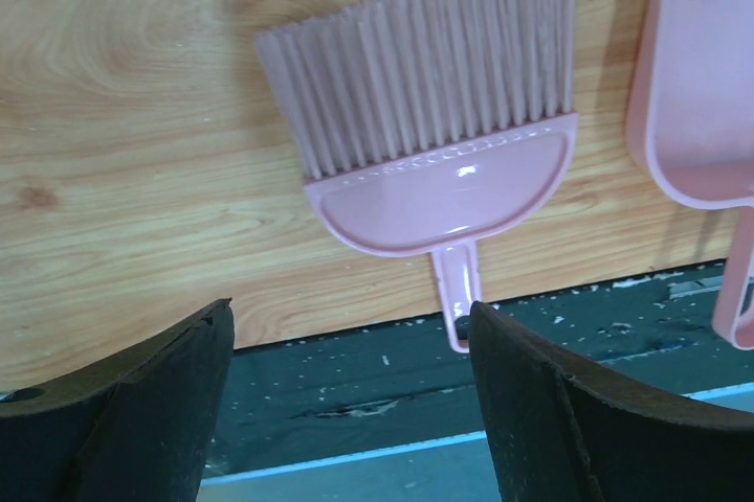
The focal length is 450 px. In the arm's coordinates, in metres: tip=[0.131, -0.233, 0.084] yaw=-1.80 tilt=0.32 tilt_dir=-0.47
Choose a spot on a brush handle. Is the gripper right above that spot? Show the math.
Brush handle: at (455, 258)
Going straight down, the gripper lands at: (337, 201)
Offset right in the picture ~ 0.061 m
Offset up in the picture ~ -0.033 m
Picture right, in the arm's axes = (cos(yaw), sin(yaw)) = (cos(-1.80), sin(-1.80)) = (-0.227, -0.974)
Picture up, in the arm's axes = (-sin(yaw), cos(yaw)) = (0.974, -0.227)
Move = offset right * picture right + offset up * picture up = 0.061 * (-0.227, -0.974) + (-0.033) * (0.974, -0.227) = (-0.046, -0.052) m
Target = tip + move = (0.131, -0.233) + (-0.046, -0.052) = (0.085, -0.285) m
Length of the move = sqrt((-0.046)**2 + (-0.052)**2) = 0.069 m
Lined up (within 0.02 m)? 0.069 >= 0.02, so no
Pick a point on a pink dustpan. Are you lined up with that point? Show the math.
Pink dustpan: at (707, 126)
Going straight down, the gripper lands at: (337, 201)
Offset right in the picture ~ 0.169 m
Offset up in the picture ~ 0.037 m
Picture right, in the arm's axes = (cos(yaw), sin(yaw)) = (cos(-1.80), sin(-1.80)) = (-0.227, -0.974)
Picture up, in the arm's axes = (-sin(yaw), cos(yaw)) = (0.974, -0.227)
Move = offset right * picture right + offset up * picture up = 0.169 * (-0.227, -0.974) + 0.037 * (0.974, -0.227) = (-0.002, -0.173) m
Target = tip + move = (0.131, -0.233) + (-0.002, -0.173) = (0.129, -0.406) m
Length of the move = sqrt((-0.002)**2 + (-0.173)**2) = 0.173 m
Lined up (within 0.02 m)? 0.173 >= 0.02, so no
